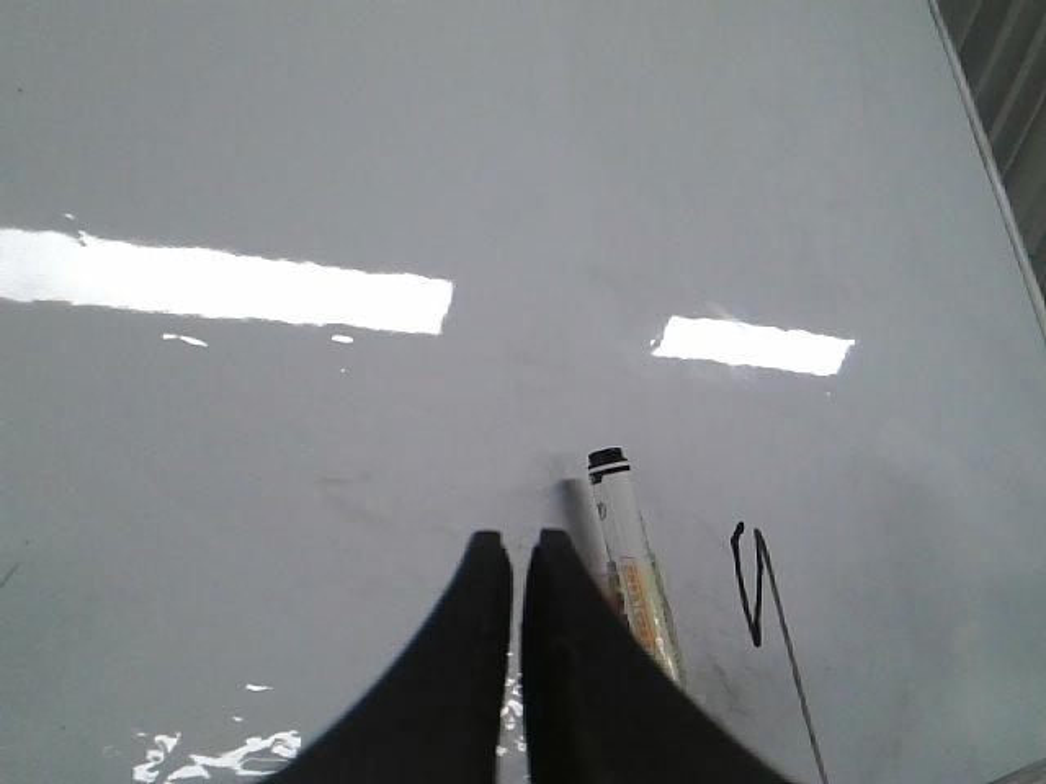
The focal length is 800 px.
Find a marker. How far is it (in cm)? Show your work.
Position in the image: (638, 592)
Opposite edges: (608, 577), (656, 564)
Apparent size = sqrt((656 - 608)^2 + (577 - 564)^2) = 50 px
True size: about 1.9 cm
Depth = focal length * true size / apparent size = 800 * 1.9 / 50 = 30.4 cm
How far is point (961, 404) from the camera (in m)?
0.51
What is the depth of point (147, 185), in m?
0.28
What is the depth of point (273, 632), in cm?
26.0
